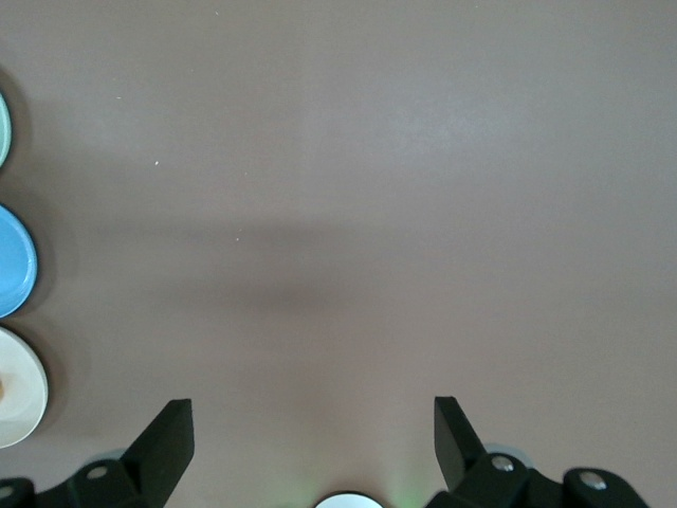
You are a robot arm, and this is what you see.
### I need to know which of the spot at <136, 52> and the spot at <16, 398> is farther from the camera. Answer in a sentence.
The spot at <16, 398> is farther.

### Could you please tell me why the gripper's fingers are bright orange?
They're actually black.

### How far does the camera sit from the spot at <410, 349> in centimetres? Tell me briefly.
Roughly 63.5 cm.

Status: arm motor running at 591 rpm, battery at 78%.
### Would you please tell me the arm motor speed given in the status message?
591 rpm

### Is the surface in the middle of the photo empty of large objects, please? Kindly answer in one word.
Yes

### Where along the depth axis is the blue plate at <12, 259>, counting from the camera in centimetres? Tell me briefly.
Roughly 62.4 cm from the viewpoint.

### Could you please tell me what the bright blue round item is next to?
It is between a white round item and a pale teal one.

